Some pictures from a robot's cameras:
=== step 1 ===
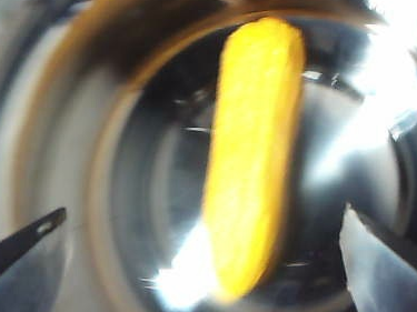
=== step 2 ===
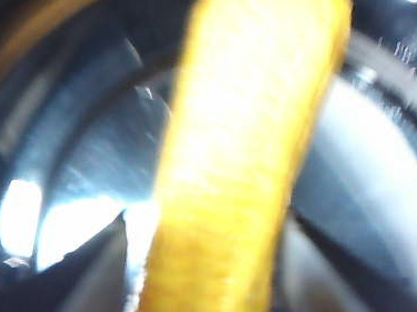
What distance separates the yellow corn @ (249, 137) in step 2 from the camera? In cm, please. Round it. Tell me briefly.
Maybe 12 centimetres.
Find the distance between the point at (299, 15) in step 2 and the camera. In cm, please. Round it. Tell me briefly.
Estimated at 12 centimetres.
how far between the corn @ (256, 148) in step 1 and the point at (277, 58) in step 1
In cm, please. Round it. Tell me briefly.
I'd say 4 centimetres.
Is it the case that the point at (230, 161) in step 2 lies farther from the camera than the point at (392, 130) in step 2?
no
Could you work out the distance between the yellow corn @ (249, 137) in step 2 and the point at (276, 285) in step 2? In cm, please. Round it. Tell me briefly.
I'd say 4 centimetres.
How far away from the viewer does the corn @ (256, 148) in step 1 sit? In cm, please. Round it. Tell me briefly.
About 22 centimetres.
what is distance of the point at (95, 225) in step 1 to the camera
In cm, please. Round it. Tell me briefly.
Roughly 27 centimetres from the viewpoint.
